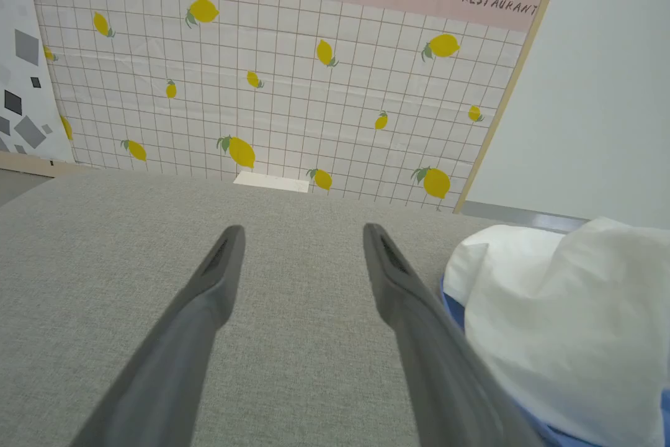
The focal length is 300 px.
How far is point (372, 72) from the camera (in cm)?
75.7
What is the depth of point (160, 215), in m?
0.327
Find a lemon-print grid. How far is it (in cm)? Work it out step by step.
Pixel: (301, 131)
Edges: (52, 63), (467, 116)
Apparent span = sqrt((467 - 52)^2 + (116 - 63)^2) = 418 px
Physical span ≈ 114.2 cm
Depth = focal length * physical span / apparent span = 300 * 114.2 / 418 = 82.0 cm
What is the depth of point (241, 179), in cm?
90.7
